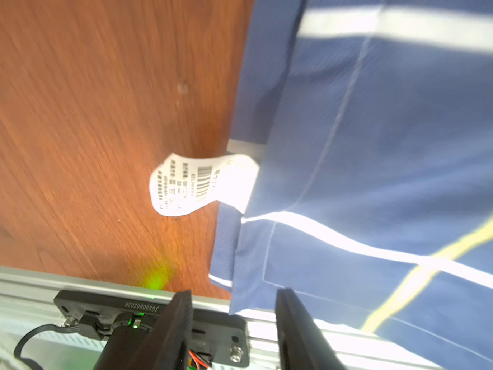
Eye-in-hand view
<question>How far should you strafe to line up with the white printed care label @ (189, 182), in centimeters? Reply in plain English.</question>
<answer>The TCP must translate sideways to align with the white printed care label @ (189, 182), by 2.6 centimeters left.</answer>
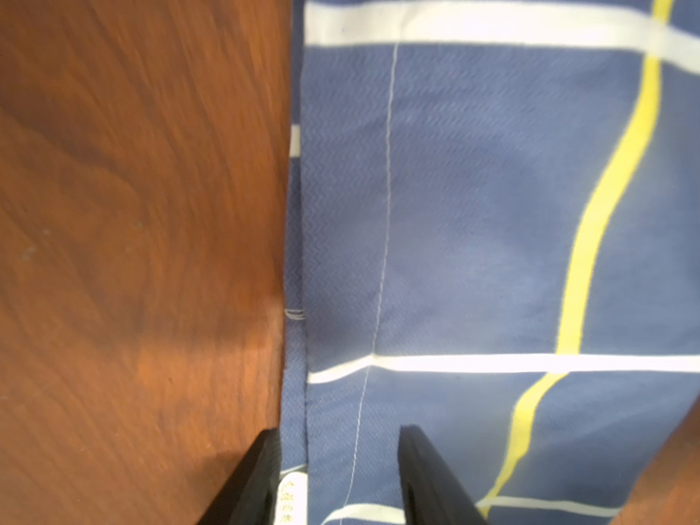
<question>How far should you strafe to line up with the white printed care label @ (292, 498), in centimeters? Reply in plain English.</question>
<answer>The TCP must translate sideways to align with the white printed care label @ (292, 498), by 2.8 centimeters left.</answer>
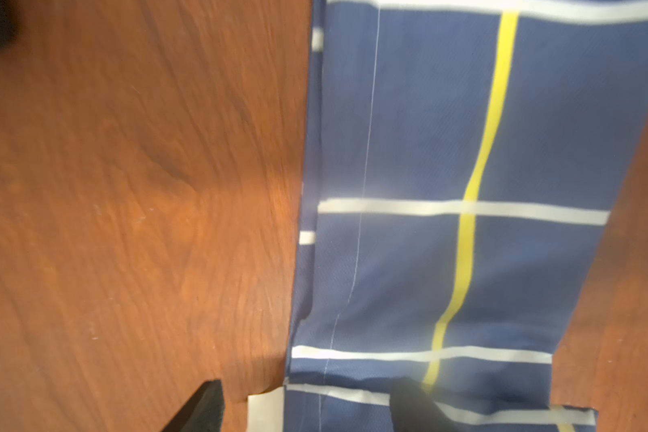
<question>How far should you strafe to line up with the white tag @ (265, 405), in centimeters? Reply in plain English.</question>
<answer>The TCP must translate sideways to align with the white tag @ (265, 405), by 3.7 centimeters left.</answer>
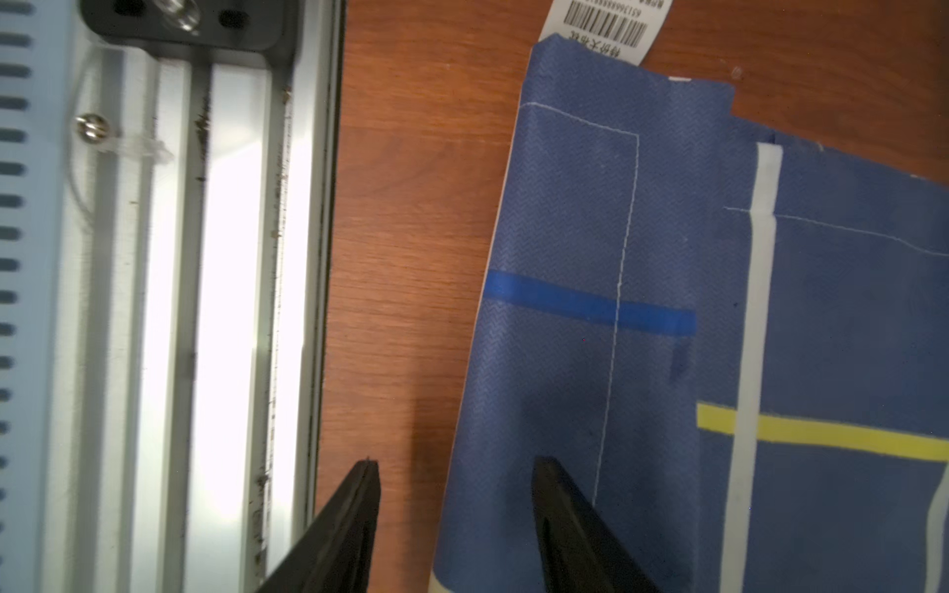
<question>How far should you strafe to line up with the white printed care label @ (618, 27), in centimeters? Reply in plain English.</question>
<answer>The TCP must translate sideways to align with the white printed care label @ (618, 27), by 5.9 centimeters right.</answer>
